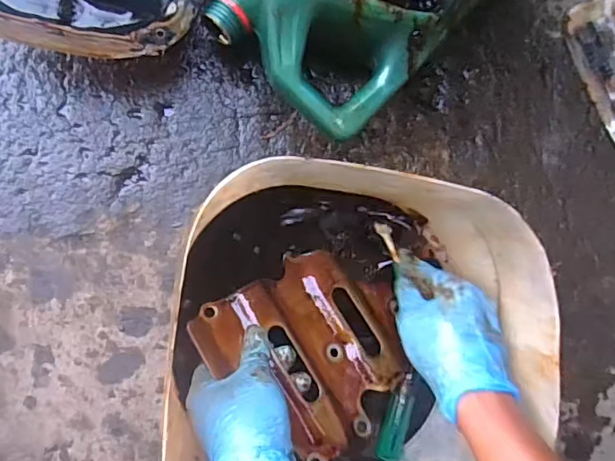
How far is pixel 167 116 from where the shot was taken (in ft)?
1.651

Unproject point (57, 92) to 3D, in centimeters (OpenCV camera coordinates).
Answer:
(-24.0, -13.3, 47.9)

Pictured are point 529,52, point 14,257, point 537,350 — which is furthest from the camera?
point 529,52

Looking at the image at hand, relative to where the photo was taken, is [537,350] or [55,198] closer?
[537,350]

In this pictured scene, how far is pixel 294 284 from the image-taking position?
0.501 meters

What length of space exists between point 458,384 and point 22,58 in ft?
1.553

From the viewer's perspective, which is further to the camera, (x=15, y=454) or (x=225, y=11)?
(x=15, y=454)

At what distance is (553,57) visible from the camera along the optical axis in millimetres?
597

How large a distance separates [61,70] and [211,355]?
11.84 inches

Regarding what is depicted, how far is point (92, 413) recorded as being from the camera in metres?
0.496

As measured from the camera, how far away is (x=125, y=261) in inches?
19.68

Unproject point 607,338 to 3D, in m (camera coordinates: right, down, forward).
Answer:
(0.326, 0.116, 0.621)

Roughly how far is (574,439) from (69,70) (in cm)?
65.0

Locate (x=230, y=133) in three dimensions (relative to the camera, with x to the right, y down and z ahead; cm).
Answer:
(-7.9, -9.9, 52.0)

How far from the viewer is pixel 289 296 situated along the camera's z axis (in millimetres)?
496

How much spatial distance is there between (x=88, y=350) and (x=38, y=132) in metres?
0.213

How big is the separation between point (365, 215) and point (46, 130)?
0.317 metres

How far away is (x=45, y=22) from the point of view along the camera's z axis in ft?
1.261

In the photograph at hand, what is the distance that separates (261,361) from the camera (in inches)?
17.44

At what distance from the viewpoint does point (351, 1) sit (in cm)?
41.5

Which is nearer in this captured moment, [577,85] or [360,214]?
[360,214]

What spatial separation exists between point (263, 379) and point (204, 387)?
47 millimetres

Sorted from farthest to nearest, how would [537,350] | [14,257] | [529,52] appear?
[529,52] > [14,257] > [537,350]
